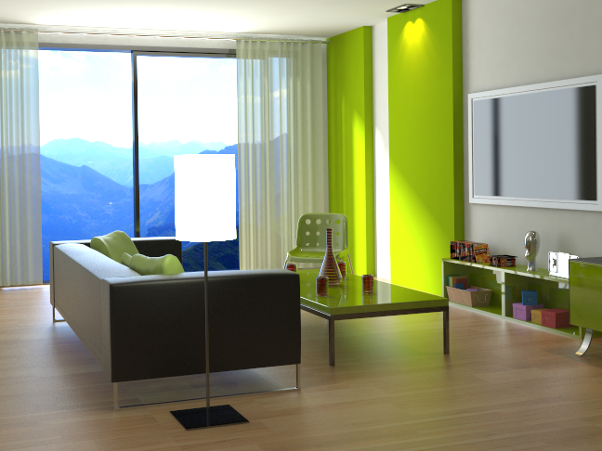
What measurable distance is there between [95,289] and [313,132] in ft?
17.2

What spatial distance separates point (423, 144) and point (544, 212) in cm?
161

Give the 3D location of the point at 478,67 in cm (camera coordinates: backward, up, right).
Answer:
(-701, 134, 149)

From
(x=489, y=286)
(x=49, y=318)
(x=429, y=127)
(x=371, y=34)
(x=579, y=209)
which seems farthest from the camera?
(x=371, y=34)

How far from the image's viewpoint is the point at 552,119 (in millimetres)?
6192

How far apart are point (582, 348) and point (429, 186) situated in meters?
2.65

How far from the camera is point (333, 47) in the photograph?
9.24 metres

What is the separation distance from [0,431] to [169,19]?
203 inches

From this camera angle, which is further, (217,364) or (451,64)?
(451,64)

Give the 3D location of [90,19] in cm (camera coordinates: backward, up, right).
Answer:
(-779, 200, -204)

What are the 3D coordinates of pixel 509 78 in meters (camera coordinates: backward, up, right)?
(-6.65, 1.18, 1.65)

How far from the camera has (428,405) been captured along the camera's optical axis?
13.6ft

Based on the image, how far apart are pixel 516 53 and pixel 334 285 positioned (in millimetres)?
2437

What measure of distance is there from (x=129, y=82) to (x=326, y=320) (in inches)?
374

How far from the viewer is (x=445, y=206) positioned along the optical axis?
7.39 meters

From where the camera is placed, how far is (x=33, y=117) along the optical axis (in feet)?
26.3

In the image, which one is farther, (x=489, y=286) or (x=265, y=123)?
(x=265, y=123)

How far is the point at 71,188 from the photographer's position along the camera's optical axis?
1437 centimetres

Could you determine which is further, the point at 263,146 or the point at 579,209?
the point at 263,146

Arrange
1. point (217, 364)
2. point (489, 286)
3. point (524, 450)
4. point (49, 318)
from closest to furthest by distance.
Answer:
point (524, 450) < point (217, 364) < point (49, 318) < point (489, 286)

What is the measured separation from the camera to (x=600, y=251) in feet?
19.3

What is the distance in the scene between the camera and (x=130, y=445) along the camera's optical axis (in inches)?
139

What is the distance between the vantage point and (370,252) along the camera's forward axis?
8.79 meters
